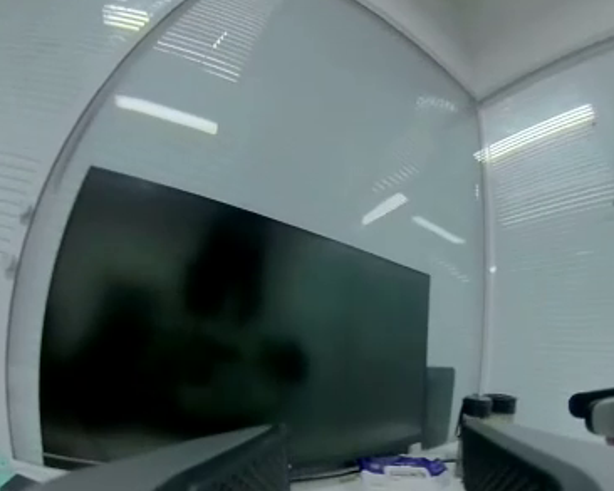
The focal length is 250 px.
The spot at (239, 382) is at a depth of 0.298 m.
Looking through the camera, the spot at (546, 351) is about 0.502 m away.
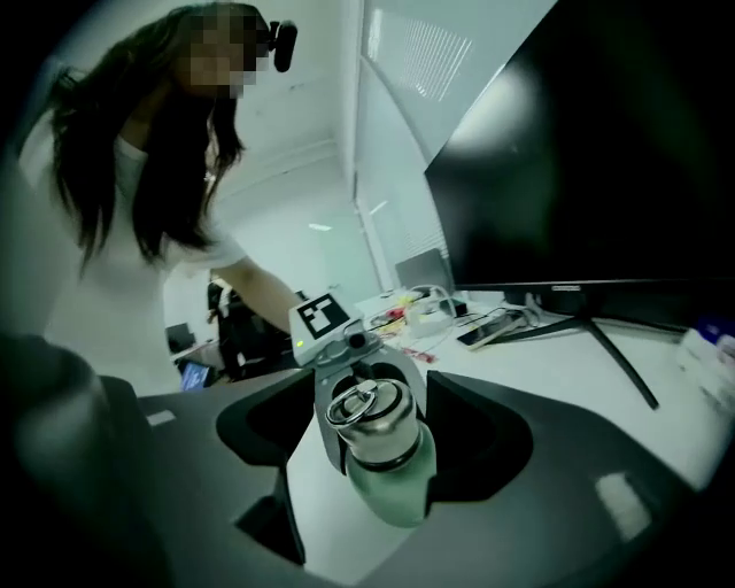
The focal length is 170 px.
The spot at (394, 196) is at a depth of 1.128 m.
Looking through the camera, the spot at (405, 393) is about 0.094 m away.
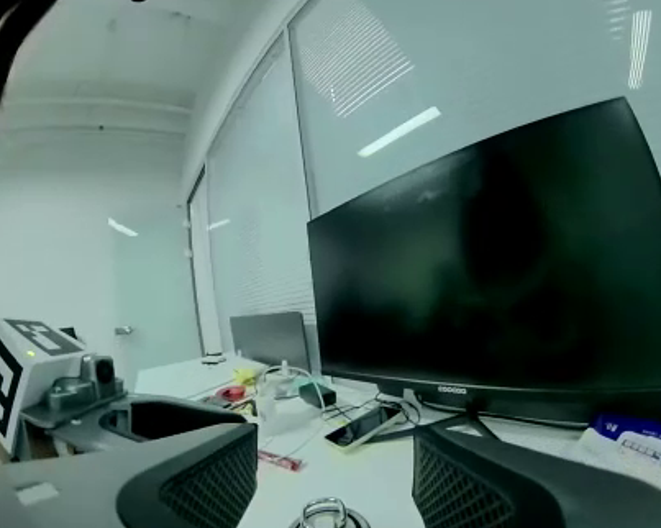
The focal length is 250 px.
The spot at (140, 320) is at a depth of 2.116 m.
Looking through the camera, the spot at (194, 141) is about 2.243 m away.
